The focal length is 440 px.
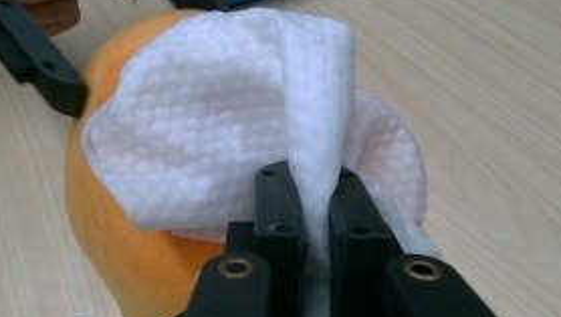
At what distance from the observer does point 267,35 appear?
0.318 feet

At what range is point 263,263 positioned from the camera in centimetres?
6.8

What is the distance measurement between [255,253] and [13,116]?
261 millimetres

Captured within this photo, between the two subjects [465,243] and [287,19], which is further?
[465,243]

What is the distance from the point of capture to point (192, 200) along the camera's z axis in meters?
0.09

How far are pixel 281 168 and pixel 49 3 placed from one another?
0.559ft

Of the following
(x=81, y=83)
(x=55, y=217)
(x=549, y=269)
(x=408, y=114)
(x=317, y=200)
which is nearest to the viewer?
(x=317, y=200)

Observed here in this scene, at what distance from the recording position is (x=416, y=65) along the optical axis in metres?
0.29

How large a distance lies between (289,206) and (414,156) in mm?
58

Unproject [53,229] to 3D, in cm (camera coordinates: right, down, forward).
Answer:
(-11.6, 3.6, 21.7)

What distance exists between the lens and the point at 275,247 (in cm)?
7.3

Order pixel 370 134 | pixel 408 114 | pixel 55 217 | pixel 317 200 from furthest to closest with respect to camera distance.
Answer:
pixel 408 114, pixel 55 217, pixel 370 134, pixel 317 200

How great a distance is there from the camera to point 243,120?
0.321 ft

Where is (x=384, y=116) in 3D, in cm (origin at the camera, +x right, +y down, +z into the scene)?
(2.8, -1.1, 12.0)

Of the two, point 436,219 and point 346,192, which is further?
point 436,219

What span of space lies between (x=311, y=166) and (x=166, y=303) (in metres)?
0.05

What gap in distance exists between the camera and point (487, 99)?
271 mm

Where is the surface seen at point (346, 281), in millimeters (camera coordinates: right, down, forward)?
(11, 21, 75)

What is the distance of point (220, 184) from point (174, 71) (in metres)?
0.03

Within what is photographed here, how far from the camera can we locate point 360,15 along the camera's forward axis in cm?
33.1

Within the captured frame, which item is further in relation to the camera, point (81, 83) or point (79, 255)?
point (79, 255)

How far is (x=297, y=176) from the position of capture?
9.2 cm

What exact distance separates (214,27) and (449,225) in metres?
0.16
